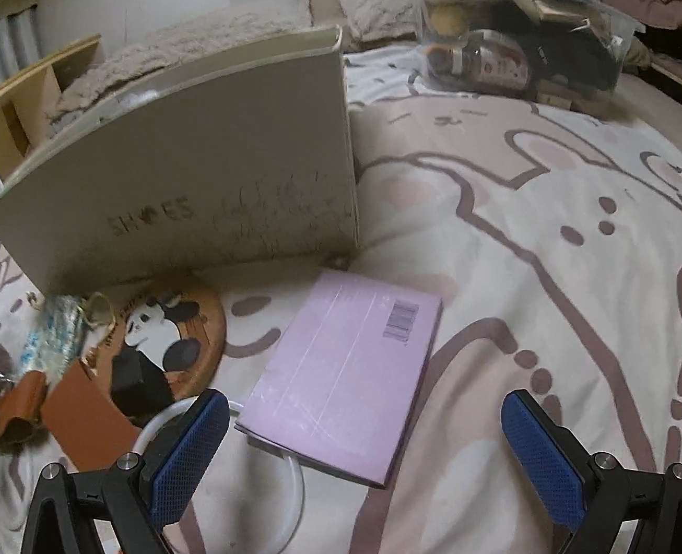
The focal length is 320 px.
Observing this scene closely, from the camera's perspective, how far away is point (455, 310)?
15.4cm

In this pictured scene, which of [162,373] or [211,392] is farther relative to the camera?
[162,373]

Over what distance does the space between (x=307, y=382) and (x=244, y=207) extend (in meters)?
0.095

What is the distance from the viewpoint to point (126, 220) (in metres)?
0.161

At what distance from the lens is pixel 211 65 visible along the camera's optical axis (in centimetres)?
30.2

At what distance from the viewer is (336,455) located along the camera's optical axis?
112 millimetres

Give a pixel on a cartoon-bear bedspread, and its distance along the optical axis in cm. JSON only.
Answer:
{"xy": [547, 306], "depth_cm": 14.7}

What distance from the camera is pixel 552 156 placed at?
25.4 centimetres

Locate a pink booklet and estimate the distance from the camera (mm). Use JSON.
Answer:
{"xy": [349, 379], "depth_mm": 136}

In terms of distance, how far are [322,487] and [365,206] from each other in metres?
0.174

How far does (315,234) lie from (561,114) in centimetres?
41.7

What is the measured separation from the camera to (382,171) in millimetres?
248

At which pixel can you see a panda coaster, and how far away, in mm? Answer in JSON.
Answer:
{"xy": [176, 337], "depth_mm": 159}

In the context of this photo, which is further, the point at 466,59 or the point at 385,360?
the point at 466,59

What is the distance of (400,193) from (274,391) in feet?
0.528

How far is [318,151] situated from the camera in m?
0.143

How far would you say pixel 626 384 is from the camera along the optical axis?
0.106 meters

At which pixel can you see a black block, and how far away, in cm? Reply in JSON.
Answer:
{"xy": [137, 381], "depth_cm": 11.7}

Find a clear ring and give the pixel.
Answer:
[260, 515]

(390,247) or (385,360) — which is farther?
(390,247)

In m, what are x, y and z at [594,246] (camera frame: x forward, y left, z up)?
(0.170, -0.172, 0.024)

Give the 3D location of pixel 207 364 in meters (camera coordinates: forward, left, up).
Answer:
(0.147, 0.067, -0.042)
